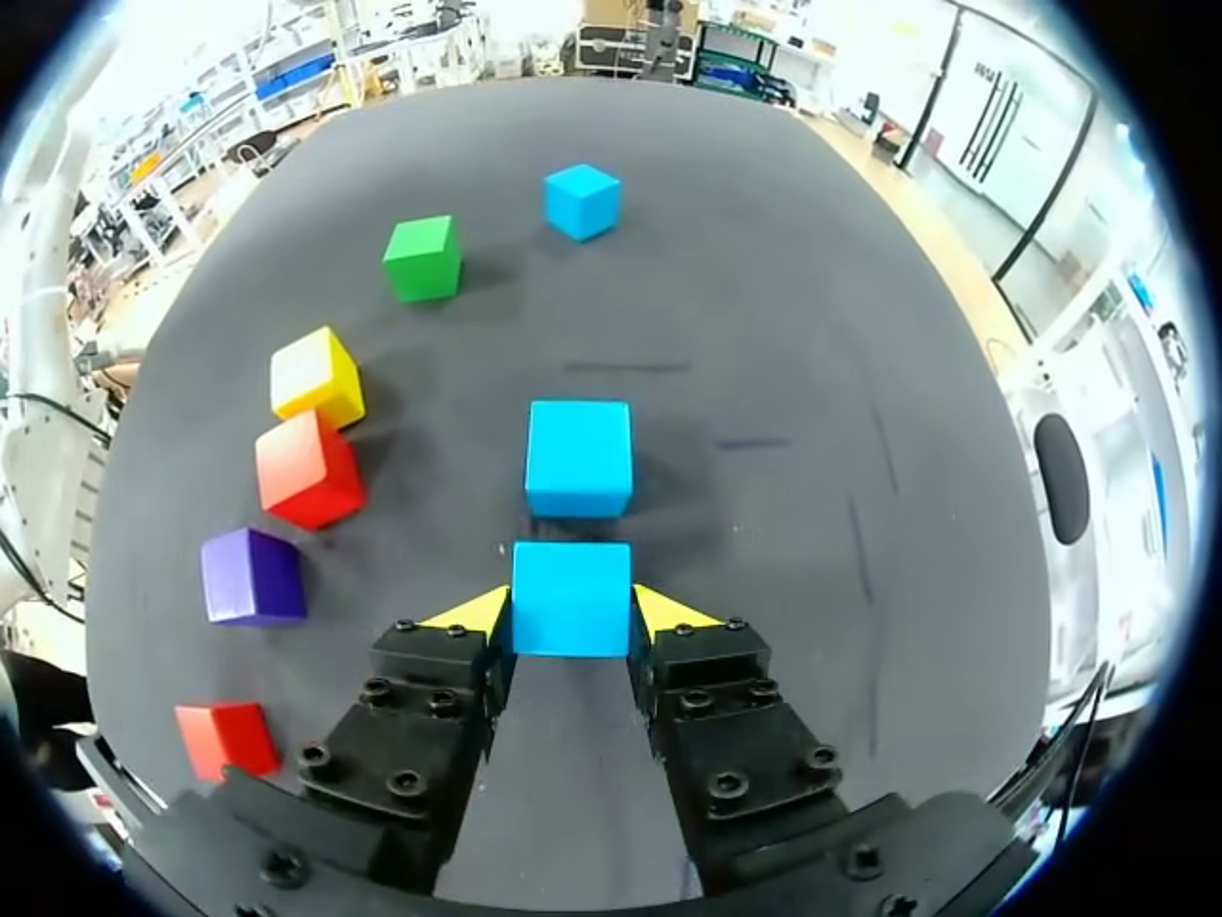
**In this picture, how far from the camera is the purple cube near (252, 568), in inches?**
3.7 inches from the camera.

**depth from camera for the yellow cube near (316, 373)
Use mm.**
I'd estimate 125 millimetres.

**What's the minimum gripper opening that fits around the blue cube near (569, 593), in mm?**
Something like 29 millimetres.

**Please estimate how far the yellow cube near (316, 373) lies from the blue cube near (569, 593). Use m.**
Approximately 0.119 metres.

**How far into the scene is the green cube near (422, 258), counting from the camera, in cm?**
Roughly 15.6 centimetres.

